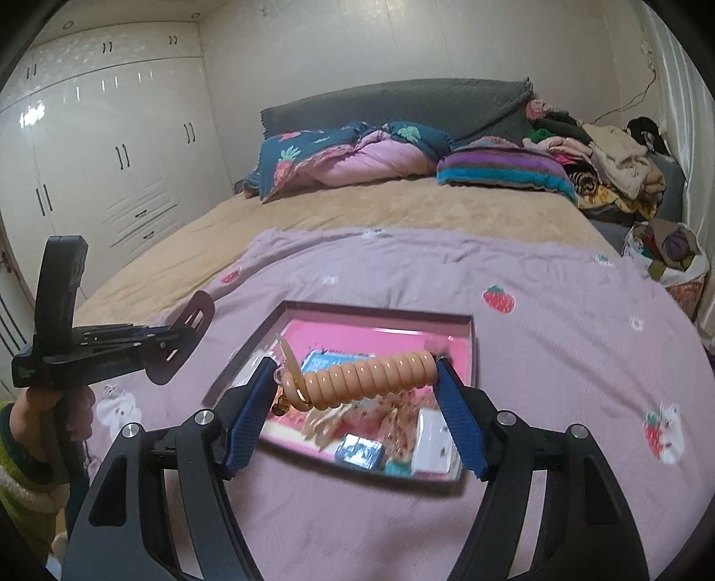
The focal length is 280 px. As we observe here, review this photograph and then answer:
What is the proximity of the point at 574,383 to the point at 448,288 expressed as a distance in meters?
0.27

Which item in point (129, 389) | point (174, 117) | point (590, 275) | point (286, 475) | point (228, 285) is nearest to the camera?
point (286, 475)

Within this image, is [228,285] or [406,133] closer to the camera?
[228,285]

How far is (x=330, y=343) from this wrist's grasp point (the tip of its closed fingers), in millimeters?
277

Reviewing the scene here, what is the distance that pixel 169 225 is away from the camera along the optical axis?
2004 mm

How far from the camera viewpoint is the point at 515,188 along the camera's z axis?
0.93 metres

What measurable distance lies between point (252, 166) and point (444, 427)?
284.5 cm

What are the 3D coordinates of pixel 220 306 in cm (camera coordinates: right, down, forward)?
(-26.5, 2.5, 49.2)

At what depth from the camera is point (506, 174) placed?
2.980 ft

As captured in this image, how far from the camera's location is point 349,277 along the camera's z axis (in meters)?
0.53

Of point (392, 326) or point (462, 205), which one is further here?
point (462, 205)

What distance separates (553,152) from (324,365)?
1.54 meters

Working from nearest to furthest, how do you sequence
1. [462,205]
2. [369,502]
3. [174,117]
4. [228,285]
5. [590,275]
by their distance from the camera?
[369,502] < [590,275] < [228,285] < [462,205] < [174,117]

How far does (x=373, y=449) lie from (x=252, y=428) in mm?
188

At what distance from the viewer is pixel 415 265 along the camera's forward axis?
53.5cm

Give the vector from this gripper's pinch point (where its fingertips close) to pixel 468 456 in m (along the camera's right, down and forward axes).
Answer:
(0.034, 0.014, -0.061)

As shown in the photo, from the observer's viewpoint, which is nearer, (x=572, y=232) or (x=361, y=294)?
(x=361, y=294)

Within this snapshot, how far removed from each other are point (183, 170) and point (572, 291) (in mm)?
2848

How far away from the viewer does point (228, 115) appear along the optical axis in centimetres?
214.3

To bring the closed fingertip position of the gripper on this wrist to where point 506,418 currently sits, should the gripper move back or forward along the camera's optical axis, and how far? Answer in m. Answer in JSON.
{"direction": "back", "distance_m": 0.059}

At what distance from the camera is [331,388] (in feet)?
0.34

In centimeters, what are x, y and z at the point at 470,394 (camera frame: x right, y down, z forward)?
(4.1, 3.6, 8.6)

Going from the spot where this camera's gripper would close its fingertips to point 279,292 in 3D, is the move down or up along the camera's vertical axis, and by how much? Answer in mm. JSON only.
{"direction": "up", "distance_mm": 38}

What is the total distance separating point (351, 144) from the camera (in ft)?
3.97

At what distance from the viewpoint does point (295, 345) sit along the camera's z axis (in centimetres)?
40.9

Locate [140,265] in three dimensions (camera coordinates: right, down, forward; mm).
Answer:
(-953, -126, 943)

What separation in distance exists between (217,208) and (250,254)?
3.402 ft
